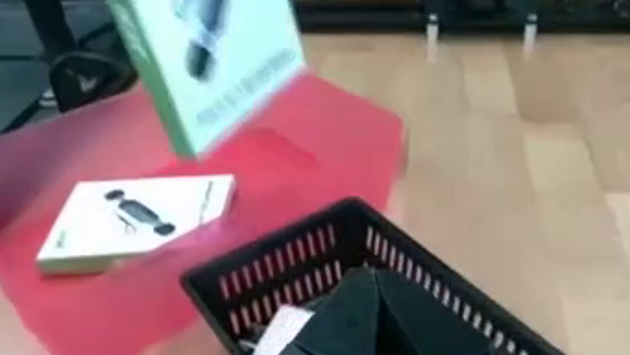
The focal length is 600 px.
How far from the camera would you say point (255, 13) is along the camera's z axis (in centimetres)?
27.7

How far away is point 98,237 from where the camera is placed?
0.395 metres

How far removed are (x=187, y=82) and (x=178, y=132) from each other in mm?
22

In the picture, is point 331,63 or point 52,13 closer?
point 331,63

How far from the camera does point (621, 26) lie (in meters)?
0.663

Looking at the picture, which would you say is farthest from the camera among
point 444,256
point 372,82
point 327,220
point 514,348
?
point 372,82

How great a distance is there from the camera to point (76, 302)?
293 mm

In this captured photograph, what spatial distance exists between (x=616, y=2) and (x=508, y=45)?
0.439 feet

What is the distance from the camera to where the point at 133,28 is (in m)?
0.234

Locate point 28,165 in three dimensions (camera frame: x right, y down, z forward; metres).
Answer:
(-0.207, -0.008, 0.432)

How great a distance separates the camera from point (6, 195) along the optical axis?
43.0cm

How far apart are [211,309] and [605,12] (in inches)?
22.89

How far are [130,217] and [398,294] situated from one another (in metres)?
0.348

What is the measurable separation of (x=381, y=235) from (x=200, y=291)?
102mm

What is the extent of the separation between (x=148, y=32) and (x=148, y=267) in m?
0.128

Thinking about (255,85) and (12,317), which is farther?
(12,317)

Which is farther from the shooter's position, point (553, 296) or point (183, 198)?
point (183, 198)

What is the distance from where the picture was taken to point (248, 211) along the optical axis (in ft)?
1.086

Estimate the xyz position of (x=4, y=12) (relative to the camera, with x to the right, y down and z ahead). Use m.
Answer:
(-1.873, -0.997, 3.636)

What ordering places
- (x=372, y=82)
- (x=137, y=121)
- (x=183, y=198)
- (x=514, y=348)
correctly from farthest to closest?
(x=372, y=82) > (x=137, y=121) > (x=183, y=198) > (x=514, y=348)

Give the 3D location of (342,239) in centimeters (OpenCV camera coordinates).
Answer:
(1.6, 3.6, 35.0)

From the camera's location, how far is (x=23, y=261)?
401 millimetres

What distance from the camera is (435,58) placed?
2.098 feet
